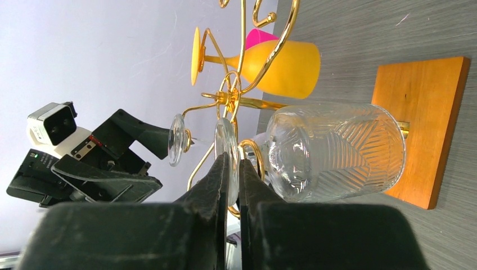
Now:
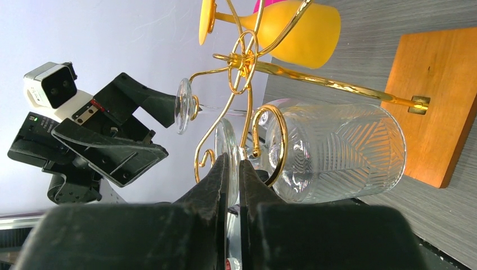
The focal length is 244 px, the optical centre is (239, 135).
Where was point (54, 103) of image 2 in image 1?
[54, 140]
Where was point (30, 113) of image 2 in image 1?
[30, 150]
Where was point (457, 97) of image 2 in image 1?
[432, 121]
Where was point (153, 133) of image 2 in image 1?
[148, 164]
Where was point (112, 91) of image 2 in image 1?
[110, 127]
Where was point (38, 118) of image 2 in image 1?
[38, 154]
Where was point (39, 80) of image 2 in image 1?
[42, 120]
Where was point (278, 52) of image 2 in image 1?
[264, 86]
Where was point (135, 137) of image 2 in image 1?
[131, 170]
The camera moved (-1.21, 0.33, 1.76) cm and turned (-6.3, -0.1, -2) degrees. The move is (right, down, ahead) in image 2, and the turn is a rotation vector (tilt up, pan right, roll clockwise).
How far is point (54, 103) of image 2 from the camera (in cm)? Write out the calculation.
Match in image 1: (54, 140)
Lens distortion: small
Corrected for the turn = (54, 140) rotated by (6.3, 0.1, 2) degrees = (54, 107)
Parallax in y = 107 - 103 = 4 px, too small to triangulate
Depth ≈ 28.4 cm
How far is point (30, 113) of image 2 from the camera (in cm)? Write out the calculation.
Match in image 1: (30, 150)
Lens distortion: small
Corrected for the turn = (30, 150) rotated by (6.3, 0.1, 2) degrees = (31, 116)
Parallax in y = 116 - 113 = 3 px, too small to triangulate
Depth ≈ 31.5 cm
